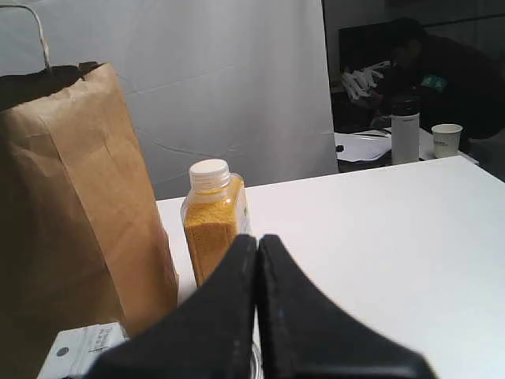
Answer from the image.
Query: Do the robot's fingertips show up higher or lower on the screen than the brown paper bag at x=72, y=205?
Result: Lower
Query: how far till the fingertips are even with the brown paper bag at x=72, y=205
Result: Around 6.2 inches
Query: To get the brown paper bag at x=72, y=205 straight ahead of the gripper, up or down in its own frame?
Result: Down
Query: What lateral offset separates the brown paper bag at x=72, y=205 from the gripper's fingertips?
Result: 5.1 inches left
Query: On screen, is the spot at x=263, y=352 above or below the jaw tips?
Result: Below
